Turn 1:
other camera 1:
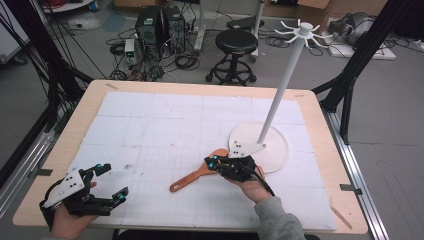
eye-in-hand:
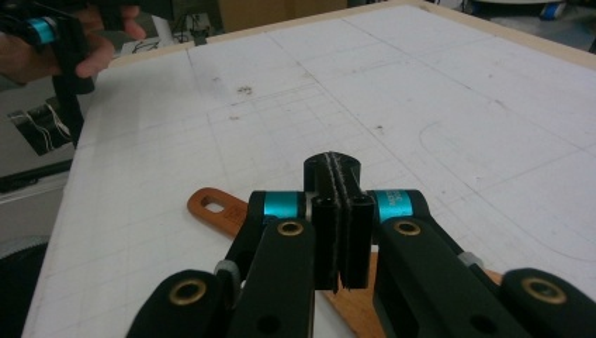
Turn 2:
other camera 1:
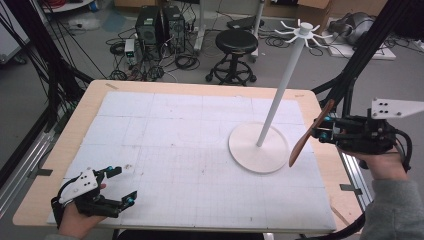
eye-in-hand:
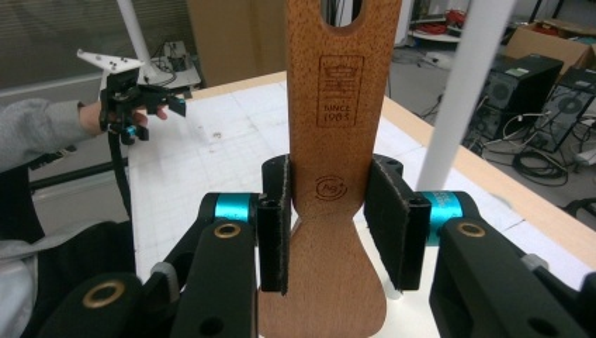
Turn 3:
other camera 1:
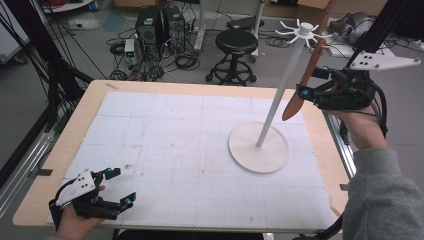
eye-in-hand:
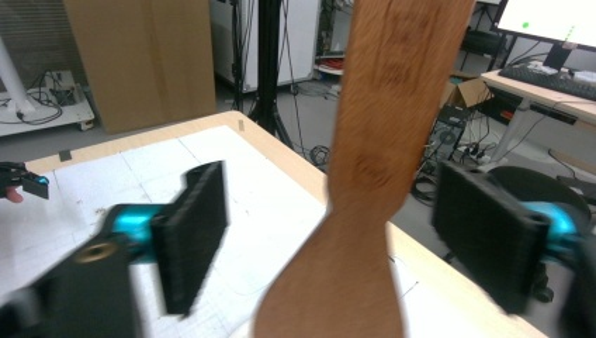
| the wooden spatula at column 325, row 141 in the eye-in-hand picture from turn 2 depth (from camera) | 9 cm |
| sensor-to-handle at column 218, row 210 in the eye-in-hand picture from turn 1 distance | 21 cm |
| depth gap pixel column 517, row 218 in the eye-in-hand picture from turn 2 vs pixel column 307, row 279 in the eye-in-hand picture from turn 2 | 31 cm |
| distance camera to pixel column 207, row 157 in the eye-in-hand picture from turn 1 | 25 cm |
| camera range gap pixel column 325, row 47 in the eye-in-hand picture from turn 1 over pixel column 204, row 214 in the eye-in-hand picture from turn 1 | 22 cm |
